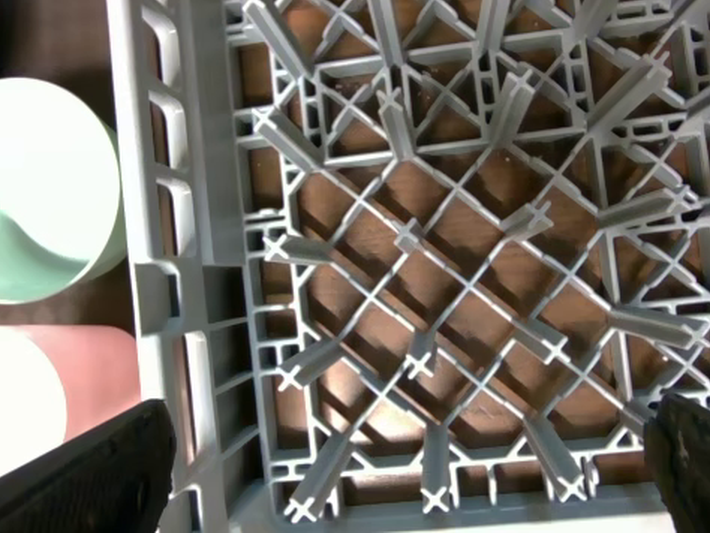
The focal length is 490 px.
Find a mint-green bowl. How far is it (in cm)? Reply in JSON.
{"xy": [26, 216], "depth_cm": 29.8}
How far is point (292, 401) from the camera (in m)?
0.29
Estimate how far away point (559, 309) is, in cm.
27.5
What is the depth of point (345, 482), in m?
0.28
